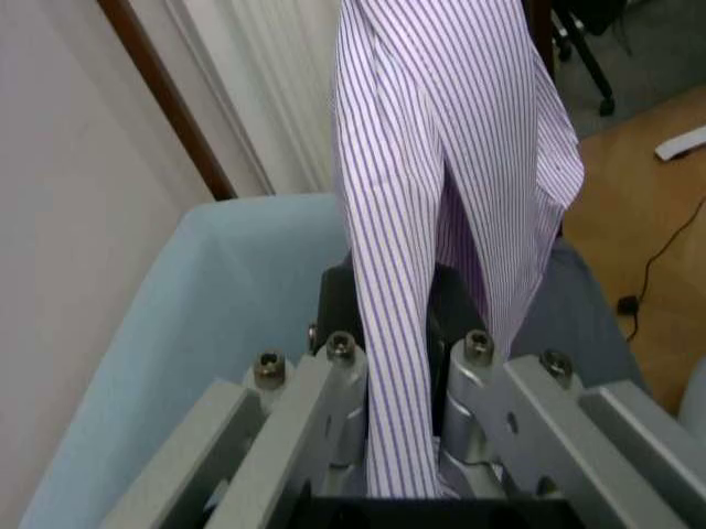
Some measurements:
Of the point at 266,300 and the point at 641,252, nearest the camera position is the point at 266,300.
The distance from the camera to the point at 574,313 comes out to sixty-three centimetres.
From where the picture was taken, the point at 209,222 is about seventy-four centimetres away.
